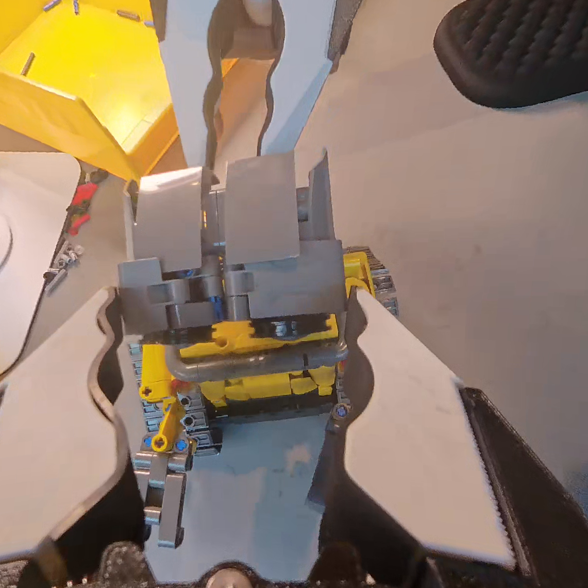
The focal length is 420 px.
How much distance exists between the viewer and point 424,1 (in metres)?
0.460

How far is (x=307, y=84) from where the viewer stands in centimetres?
18.1

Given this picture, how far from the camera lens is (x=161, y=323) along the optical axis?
131mm

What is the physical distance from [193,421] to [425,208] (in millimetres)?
248

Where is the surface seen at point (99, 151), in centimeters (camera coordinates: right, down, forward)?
(-16.5, -11.7, 34.0)

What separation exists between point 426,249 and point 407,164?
0.270ft

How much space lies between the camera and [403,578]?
0.065 meters

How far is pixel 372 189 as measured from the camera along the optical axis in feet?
1.193

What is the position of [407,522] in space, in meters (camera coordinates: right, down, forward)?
(0.017, 0.036, 0.064)

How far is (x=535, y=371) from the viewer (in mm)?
295

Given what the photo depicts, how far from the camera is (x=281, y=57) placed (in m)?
0.179

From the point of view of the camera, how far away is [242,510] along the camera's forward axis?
0.837 feet

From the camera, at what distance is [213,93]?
185 mm

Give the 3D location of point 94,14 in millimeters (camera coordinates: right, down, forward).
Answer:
(-232, -316, 479)
